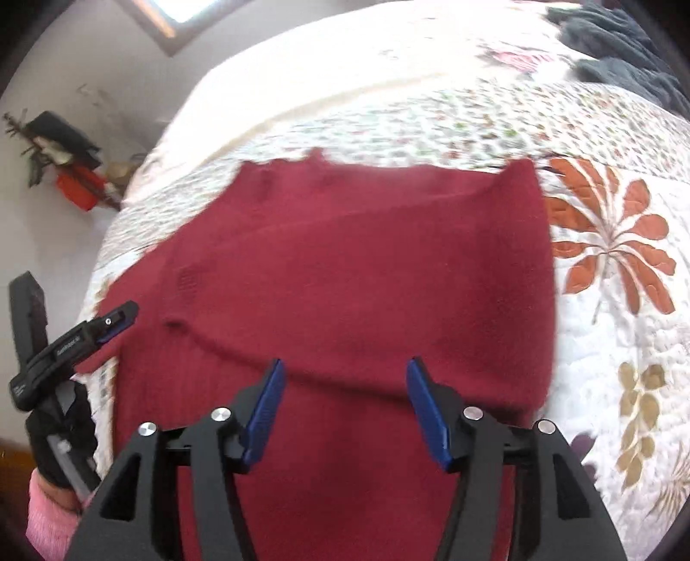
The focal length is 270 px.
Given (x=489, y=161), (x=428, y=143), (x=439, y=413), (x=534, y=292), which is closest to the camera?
(x=439, y=413)

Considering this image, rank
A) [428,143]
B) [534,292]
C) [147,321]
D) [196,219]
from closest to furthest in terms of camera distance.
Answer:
1. [534,292]
2. [428,143]
3. [147,321]
4. [196,219]

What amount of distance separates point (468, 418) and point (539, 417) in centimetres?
9.1

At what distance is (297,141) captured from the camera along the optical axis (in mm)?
323

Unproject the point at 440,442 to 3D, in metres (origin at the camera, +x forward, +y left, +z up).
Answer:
(0.069, -0.029, -0.045)

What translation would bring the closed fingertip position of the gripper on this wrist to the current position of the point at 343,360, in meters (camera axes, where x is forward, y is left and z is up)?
(0.047, 0.003, -0.008)

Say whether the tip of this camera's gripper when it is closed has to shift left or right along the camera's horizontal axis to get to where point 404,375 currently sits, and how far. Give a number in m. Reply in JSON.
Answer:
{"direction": "right", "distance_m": 0.035}

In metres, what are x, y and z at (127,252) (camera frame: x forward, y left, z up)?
(0.415, 0.459, 0.088)

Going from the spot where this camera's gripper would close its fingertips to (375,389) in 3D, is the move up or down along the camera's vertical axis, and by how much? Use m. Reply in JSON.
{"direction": "down", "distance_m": 0.024}

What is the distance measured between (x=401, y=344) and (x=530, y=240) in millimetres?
112

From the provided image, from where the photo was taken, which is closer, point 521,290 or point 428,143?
point 521,290

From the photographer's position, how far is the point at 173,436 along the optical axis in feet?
0.216

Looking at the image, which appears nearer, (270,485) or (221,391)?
(270,485)

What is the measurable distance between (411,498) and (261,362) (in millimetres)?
148

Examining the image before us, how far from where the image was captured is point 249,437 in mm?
68

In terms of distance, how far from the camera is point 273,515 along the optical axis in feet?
0.477

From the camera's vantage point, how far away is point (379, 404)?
156 millimetres

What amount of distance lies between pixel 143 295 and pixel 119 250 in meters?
0.293

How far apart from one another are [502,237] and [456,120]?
0.170 metres

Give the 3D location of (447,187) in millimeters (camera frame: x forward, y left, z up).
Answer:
(201, -86, 91)

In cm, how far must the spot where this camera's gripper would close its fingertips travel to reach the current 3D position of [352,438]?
6.1

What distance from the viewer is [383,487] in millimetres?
133

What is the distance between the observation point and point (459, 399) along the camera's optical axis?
0.083 m

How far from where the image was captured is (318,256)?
219 mm

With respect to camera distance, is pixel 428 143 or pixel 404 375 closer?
pixel 404 375

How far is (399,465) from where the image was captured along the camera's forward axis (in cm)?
13.6

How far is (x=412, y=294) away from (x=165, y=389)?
0.870 ft
